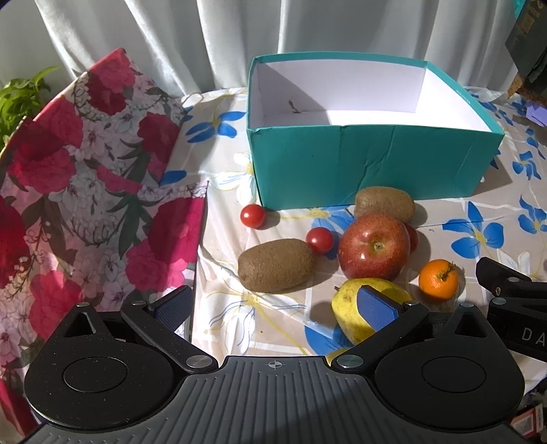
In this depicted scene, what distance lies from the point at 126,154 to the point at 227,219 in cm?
17.6

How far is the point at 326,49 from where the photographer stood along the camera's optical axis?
41.4 cm

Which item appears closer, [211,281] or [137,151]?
[211,281]

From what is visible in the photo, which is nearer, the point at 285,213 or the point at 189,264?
the point at 189,264

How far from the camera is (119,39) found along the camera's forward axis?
13.57 inches

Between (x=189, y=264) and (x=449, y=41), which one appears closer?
(x=189, y=264)

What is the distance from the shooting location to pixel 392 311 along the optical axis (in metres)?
0.096

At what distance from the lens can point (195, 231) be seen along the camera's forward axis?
0.909 feet

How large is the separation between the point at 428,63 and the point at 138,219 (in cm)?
49.5

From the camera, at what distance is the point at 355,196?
267mm

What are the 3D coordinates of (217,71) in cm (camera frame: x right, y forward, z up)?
(-11.1, 43.8, 31.0)

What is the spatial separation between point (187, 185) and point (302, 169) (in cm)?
16.7

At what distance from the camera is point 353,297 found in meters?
0.175

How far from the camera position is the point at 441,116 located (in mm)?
312

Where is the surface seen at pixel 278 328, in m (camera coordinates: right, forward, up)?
(0.004, 0.213, -0.090)

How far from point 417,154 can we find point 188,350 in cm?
24.7

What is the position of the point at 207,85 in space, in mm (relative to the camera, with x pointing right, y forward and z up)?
(-142, 477, 300)

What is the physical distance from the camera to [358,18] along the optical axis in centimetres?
35.6

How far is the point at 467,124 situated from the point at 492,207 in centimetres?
12.0

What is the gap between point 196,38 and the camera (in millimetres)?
385

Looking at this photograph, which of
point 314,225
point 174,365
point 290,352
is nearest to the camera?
point 174,365

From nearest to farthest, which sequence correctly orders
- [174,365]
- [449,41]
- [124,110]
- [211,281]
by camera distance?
[174,365] → [211,281] → [124,110] → [449,41]

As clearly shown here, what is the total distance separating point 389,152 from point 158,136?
1.042 feet
